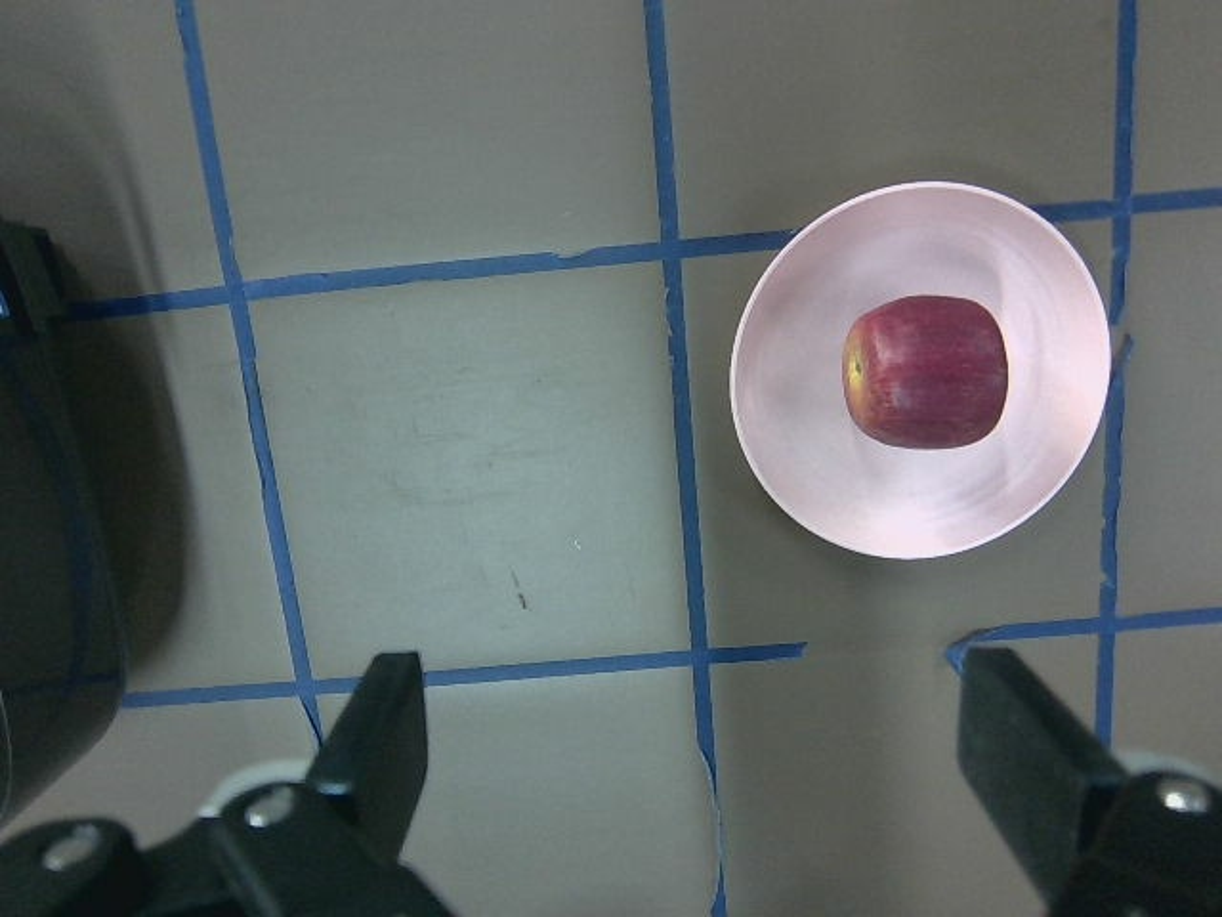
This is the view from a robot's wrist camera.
(1) Judging by the image, how wide do you think the apple located at (927, 373) is? Measure in cm. Digits only.
Solution: 7.6
(2) How far does the apple located at (927, 373) lie from the point of view of this shot? Measure in cm. Digits only.
Solution: 41.0
(3) From where this photo was taken, how far away is the plate located at (802, 461)? Measure in cm. Digits only.
Solution: 48.9
